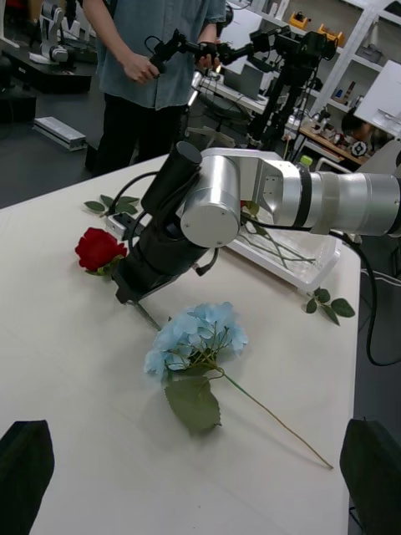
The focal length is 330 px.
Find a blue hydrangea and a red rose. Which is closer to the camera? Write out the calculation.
Blue hydrangea: at (175, 346), depth ≈ 45.8 cm
Red rose: at (95, 249), depth ≈ 55.5 cm
Comparison: 45.8 < 55.5
Closer: blue hydrangea
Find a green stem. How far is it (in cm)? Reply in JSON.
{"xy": [225, 376], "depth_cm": 50.0}
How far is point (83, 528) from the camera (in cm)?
31.2
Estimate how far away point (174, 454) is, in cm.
39.2
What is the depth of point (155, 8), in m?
1.099
